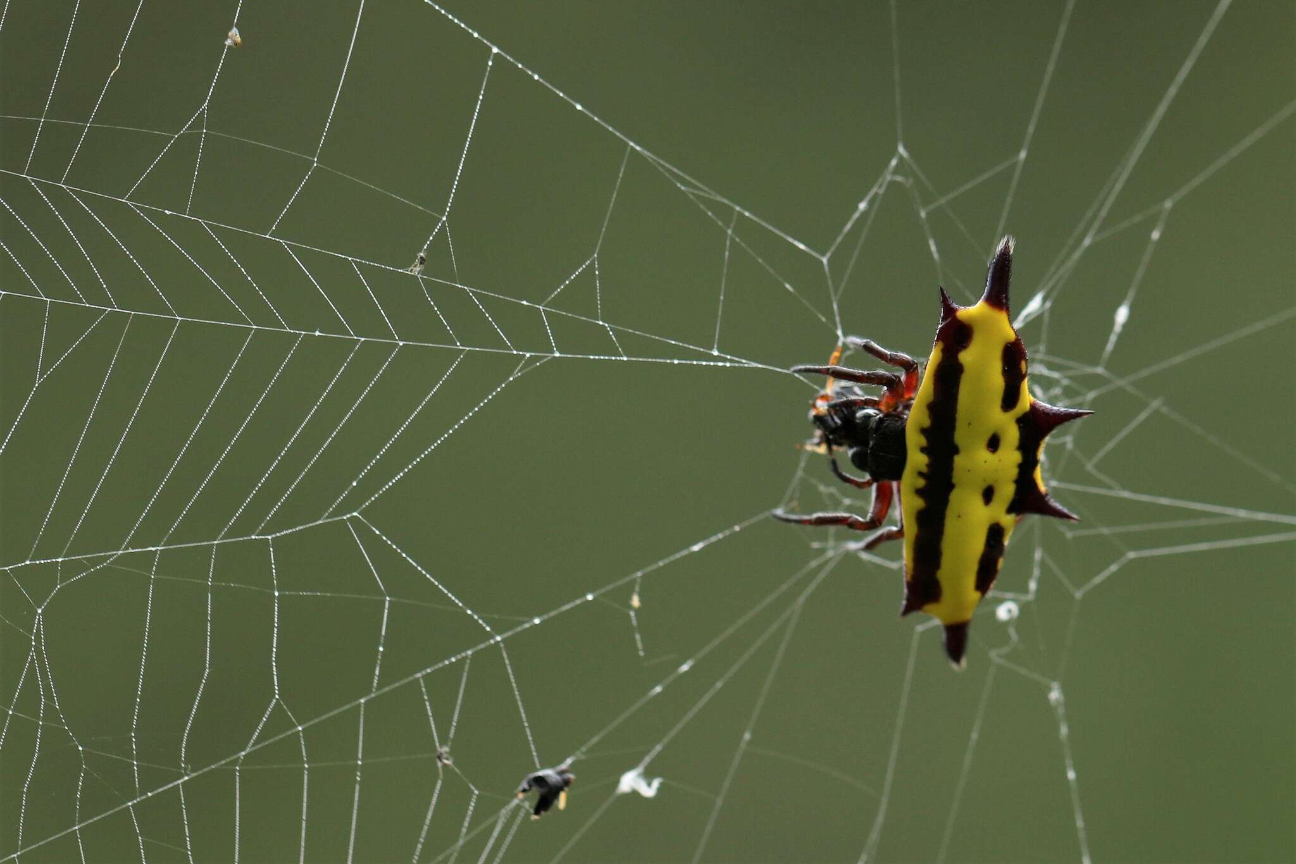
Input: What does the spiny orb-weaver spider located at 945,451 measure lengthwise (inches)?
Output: about 0.4 inches
